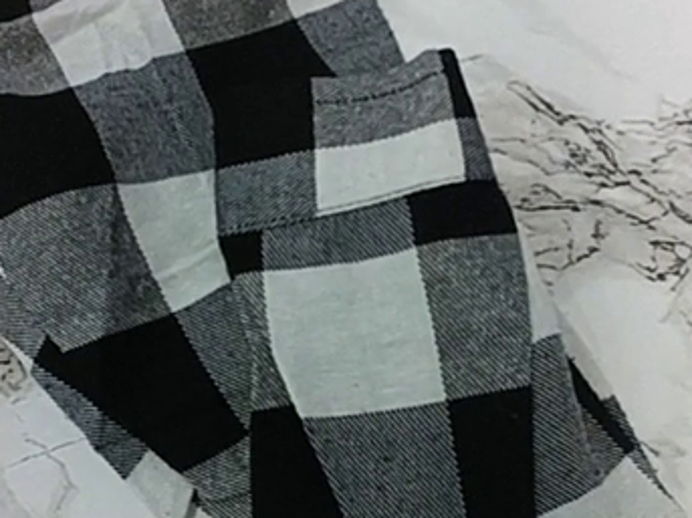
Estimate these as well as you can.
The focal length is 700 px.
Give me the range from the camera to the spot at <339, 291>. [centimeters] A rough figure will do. The spot at <339, 291> sits about 17 centimeters away.
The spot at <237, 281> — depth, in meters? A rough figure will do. Roughly 0.18 meters from the viewpoint.
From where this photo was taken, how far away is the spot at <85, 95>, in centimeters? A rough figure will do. It's roughly 19 centimeters from the lens.
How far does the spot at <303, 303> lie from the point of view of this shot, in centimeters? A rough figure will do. The camera is 17 centimeters from the spot at <303, 303>.
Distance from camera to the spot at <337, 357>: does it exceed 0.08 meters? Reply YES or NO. YES
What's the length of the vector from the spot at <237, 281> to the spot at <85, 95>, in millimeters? Just about 74 millimeters.
